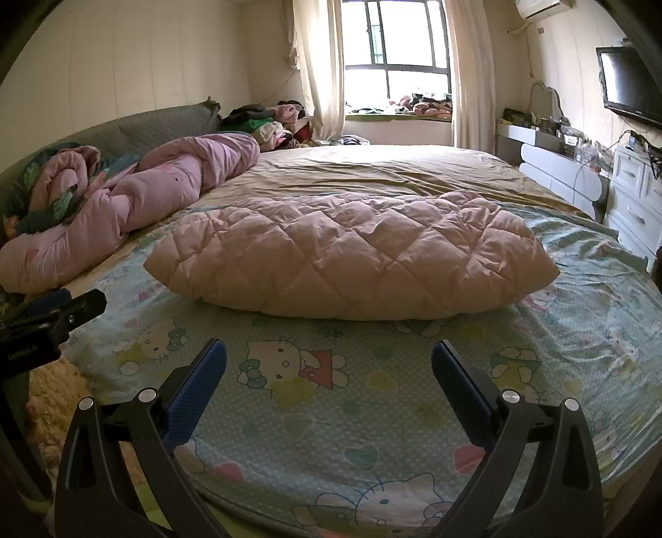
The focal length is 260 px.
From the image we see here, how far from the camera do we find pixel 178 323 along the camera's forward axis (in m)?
0.330

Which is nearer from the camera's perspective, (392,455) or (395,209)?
(392,455)

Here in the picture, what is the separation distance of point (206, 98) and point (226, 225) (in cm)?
244.6

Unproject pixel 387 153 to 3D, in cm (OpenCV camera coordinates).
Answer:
(32.3, -67.0, 130.4)

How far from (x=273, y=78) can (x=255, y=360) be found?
3228 millimetres

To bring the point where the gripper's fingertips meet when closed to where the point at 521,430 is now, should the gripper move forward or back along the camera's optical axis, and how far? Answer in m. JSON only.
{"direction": "back", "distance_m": 0.084}

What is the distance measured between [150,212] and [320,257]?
809mm

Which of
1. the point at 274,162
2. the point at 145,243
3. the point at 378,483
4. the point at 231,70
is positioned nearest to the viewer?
the point at 378,483

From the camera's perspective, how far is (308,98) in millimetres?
2290

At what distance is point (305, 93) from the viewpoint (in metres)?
2.270

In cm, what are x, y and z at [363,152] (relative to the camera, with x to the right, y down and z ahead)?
(19.6, -71.3, 139.1)

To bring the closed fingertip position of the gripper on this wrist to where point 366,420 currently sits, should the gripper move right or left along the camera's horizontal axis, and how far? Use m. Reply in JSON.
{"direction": "right", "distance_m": 0.032}

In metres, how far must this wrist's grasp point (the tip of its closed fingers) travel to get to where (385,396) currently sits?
0.137

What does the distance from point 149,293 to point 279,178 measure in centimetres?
79.4

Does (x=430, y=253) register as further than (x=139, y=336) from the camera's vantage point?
No

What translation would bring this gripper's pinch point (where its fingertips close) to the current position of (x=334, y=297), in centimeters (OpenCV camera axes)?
(0.4, -0.8, 14.9)

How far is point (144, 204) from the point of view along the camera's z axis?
2.307 ft

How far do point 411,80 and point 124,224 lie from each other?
3530 mm

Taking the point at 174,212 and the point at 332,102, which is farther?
the point at 332,102

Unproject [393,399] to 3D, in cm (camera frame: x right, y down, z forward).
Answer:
(6.1, 12.3, 21.9)

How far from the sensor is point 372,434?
192 mm

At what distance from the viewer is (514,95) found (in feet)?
5.830

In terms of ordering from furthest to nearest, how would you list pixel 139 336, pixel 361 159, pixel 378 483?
pixel 361 159 → pixel 139 336 → pixel 378 483

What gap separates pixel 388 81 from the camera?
263.3 centimetres

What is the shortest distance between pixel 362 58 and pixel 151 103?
2701mm

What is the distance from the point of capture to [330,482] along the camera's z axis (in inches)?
6.21

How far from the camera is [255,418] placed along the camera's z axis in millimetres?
210
